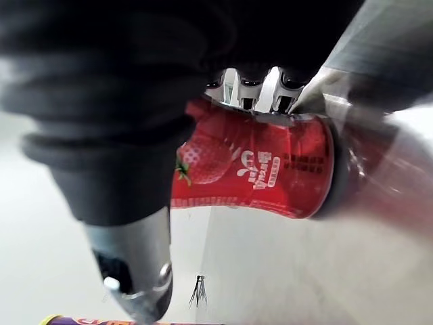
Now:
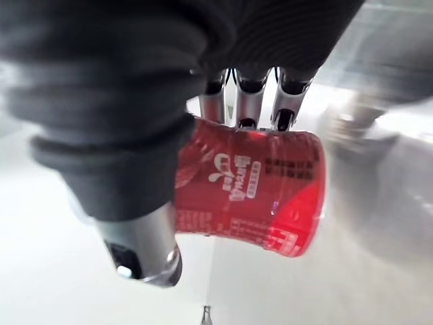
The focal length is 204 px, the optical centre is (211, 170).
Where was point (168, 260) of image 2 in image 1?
on the gripper
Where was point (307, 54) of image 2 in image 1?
on the gripper
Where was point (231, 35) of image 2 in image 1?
on the gripper
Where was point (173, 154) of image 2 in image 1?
on the gripper
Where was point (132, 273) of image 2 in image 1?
on the gripper
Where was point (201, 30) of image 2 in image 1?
on the gripper
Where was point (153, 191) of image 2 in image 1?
on the gripper
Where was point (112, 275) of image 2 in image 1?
hidden
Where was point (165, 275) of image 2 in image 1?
on the gripper
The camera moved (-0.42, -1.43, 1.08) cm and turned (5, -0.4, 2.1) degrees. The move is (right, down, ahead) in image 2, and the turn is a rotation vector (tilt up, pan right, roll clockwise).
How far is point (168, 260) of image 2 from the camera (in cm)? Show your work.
In image 1: it moves with the camera, so can't triangulate
Depth: about 7.8 cm
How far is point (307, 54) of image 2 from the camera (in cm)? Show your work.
In image 1: it moves with the camera, so can't triangulate
Depth: about 7.7 cm
